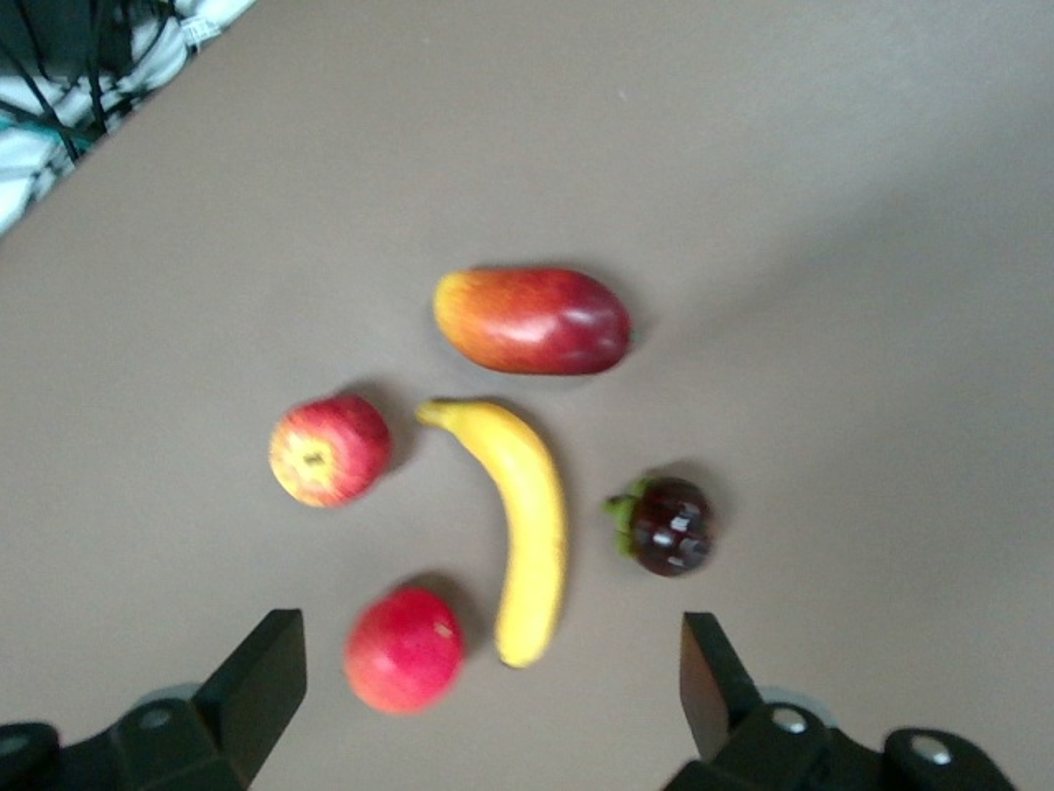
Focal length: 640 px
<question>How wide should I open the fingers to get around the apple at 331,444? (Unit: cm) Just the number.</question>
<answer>7</answer>
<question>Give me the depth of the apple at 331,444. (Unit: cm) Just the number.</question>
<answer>39</answer>
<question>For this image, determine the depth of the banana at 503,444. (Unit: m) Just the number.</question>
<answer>0.40</answer>
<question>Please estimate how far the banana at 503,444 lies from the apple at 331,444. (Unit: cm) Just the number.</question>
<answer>10</answer>
